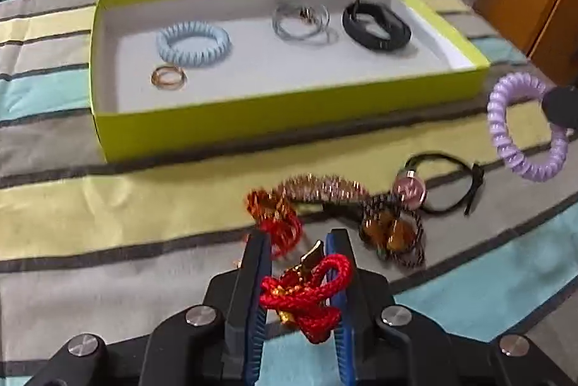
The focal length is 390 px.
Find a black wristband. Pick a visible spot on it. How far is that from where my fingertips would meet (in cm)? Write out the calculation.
Where the fingertips would meet: at (300, 241), depth ≈ 13.1 cm
Black wristband: at (387, 18), depth ≈ 33.7 cm
Forward = object depth − fingertip depth = 33.7 − 13.1 = 20.6 cm
Right of the fingertips ≈ 7.9 cm
Down from the fingertips ≈ -14.6 cm
Total distance = √(forward² + right² + down²) = √(20.6² + 7.9² + (-14.6)²) = 26.5 cm
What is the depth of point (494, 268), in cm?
18.7
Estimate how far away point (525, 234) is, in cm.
20.8
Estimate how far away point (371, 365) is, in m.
0.066
